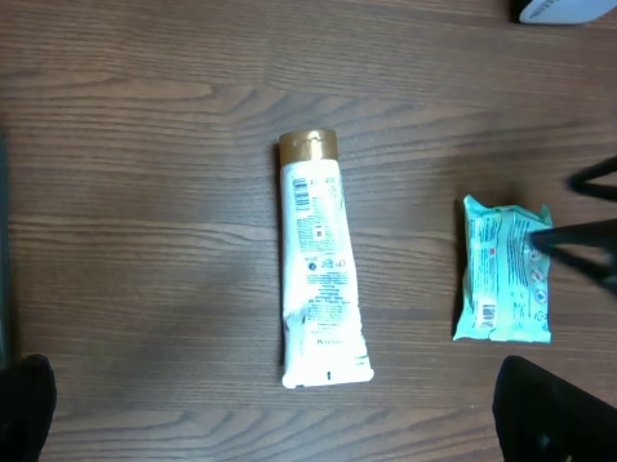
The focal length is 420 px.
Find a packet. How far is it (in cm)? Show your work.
Location: (507, 267)
Endpoints: (502, 340), (505, 207)
Size in the image = √((505 − 502)² + (340 − 207)²) = 133 px
Physical size ≈ 12.0 cm
Depth = focal length × physical size / size in the image = 420 × 12.0 / 133 = 37.9 cm
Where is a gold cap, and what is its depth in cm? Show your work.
Location: (310, 145)
Endpoints: (280, 149), (336, 143)
Size in the image = √((336 − 280)² + (149 − 143)²) = 56 px
Physical size ≈ 4.6 cm
Depth = focal length × physical size / size in the image = 420 × 4.6 / 56 = 34.5 cm
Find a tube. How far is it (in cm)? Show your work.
Location: (327, 356)
Endpoints: (305, 130), (328, 383)
Size in the image = √((328 − 305)² + (383 − 130)²) = 254 px
Physical size ≈ 20.7 cm
Depth = focal length × physical size / size in the image = 420 × 20.7 / 254 = 34.2 cm
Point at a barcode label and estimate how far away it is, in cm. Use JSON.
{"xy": [301, 186], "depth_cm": 33.0}
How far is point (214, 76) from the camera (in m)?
0.37
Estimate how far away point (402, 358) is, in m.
0.38
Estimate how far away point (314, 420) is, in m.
0.37
